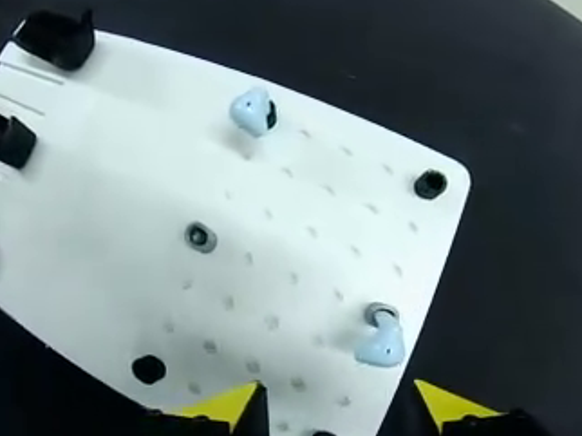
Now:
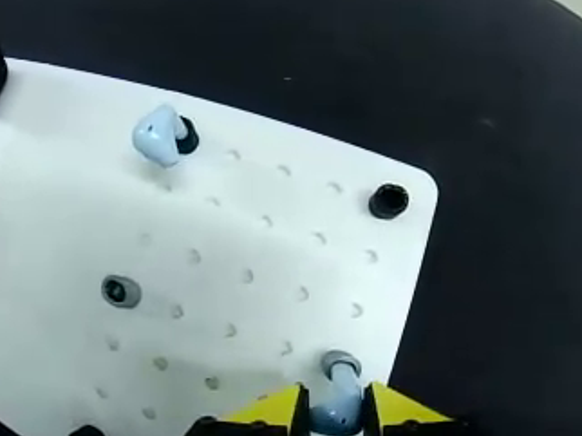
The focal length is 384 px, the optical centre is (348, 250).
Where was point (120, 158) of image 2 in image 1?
[207, 127]
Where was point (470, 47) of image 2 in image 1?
[507, 61]
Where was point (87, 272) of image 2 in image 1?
[170, 219]
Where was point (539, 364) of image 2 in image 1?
[546, 338]
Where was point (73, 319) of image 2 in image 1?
[149, 260]
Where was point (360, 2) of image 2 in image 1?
[415, 14]
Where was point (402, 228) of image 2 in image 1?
[439, 208]
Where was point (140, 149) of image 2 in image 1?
[236, 120]
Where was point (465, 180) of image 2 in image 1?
[495, 174]
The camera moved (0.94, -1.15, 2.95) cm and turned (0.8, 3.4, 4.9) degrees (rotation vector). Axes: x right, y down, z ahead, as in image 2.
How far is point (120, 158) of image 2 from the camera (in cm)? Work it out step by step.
Same point in image 1: (207, 127)
Lens distortion: too large to triangulate
Estimated depth ≈ 12.7 cm
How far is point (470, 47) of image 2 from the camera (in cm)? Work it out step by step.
Same point in image 1: (507, 61)
Lens distortion: too large to triangulate
Estimated depth ≈ 17.0 cm
